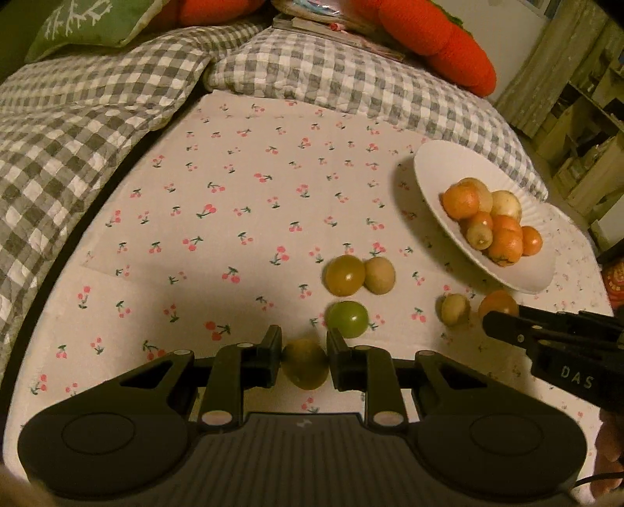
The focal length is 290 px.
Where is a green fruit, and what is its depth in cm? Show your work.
Pixel: (345, 316)
Endpoints: (330, 308), (366, 329)
Size in the image = sqrt((366 - 330)**2 + (329 - 308)**2) = 42 px
Real size ~ 2.9 cm
Depth = focal length * real size / size in the image = 290 * 2.9 / 42 = 20.0 cm
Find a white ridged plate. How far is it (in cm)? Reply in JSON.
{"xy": [440, 162], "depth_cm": 29.8}
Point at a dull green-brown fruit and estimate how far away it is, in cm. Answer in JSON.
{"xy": [304, 360], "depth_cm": 13.7}
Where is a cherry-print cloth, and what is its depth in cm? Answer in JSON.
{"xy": [215, 241], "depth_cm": 22.7}
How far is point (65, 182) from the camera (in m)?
0.181
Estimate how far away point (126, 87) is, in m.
0.261
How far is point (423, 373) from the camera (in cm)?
8.4
